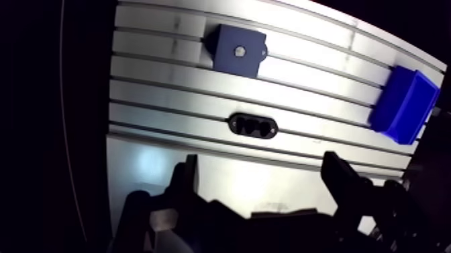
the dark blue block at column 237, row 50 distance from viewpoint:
39.6 centimetres.
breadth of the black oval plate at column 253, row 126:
4.4 centimetres.
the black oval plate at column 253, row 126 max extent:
11.0 centimetres.
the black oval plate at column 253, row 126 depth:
51.5 centimetres.
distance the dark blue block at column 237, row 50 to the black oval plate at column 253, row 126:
17.3 centimetres.
